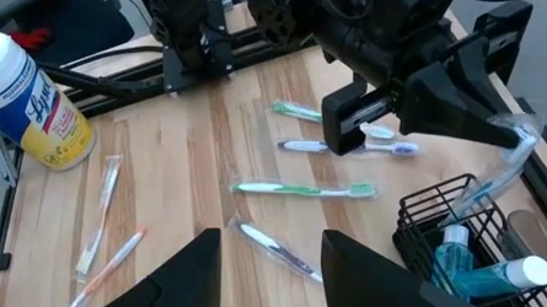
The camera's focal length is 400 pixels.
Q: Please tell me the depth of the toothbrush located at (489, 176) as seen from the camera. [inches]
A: 12.5 in
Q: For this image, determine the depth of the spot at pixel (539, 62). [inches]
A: 64.7 in
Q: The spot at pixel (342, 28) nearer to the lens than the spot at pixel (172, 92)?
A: Yes
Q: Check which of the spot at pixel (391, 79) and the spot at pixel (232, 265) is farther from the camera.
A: The spot at pixel (232, 265)
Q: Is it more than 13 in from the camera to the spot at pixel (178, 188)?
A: Yes
